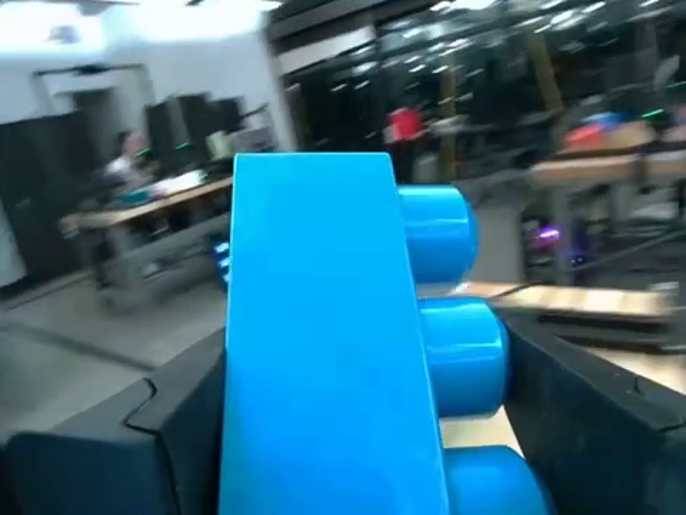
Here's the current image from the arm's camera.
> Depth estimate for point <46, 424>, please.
240 centimeters
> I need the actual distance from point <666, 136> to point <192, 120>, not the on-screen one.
364 centimeters
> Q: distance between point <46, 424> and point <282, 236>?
292 centimeters
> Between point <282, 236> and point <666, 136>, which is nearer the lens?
Point <282, 236>
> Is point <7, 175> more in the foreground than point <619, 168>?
No
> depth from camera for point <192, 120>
414 centimeters
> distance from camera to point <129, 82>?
451 centimeters
